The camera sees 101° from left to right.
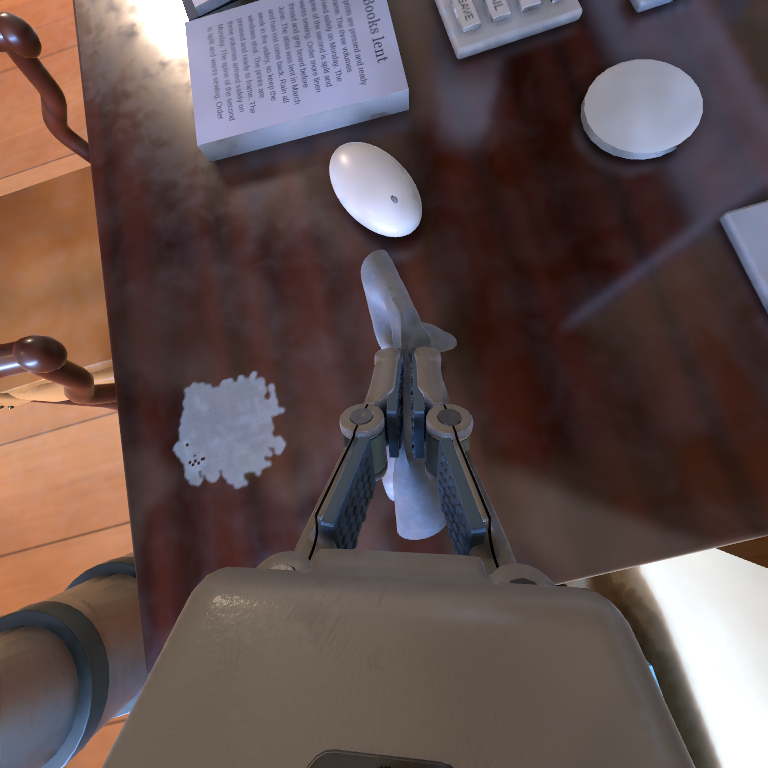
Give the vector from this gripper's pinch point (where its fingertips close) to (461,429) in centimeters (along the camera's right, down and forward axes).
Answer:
(1.4, 1.2, -4.1)

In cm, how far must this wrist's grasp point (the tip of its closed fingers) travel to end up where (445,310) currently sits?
14.6

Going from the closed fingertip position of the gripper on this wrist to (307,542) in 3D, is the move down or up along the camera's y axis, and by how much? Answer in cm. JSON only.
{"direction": "down", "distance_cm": 3.8}

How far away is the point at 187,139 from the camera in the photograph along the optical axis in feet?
1.032

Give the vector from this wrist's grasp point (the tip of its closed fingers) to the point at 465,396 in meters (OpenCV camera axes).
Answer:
(0.055, 0.008, 0.112)

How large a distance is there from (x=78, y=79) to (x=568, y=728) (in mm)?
2358

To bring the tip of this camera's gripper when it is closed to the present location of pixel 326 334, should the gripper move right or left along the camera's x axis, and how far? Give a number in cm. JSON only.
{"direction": "left", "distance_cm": 6.0}

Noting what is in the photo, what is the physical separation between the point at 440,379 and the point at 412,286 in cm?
16.8

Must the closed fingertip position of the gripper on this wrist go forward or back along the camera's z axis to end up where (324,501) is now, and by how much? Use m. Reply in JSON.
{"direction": "back", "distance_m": 0.057}

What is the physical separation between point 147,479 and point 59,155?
1.890 m

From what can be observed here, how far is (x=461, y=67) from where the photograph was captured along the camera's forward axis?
0.295 metres

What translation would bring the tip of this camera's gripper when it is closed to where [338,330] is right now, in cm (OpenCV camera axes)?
(-4.9, -4.7, 13.1)

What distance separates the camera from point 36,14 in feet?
4.793

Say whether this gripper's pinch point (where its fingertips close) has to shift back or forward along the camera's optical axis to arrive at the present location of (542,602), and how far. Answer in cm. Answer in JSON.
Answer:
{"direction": "back", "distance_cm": 8.9}

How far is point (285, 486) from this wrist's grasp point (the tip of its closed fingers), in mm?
167

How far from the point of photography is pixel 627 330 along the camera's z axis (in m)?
0.244

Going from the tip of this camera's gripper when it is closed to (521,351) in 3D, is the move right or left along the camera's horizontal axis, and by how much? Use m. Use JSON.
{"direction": "right", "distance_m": 0.100}

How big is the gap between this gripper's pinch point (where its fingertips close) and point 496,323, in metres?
0.153

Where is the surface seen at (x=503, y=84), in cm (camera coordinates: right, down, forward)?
(11.1, -27.7, 28.8)

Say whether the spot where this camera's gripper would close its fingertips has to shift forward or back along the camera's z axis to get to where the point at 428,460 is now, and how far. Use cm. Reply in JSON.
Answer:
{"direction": "back", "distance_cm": 2.8}
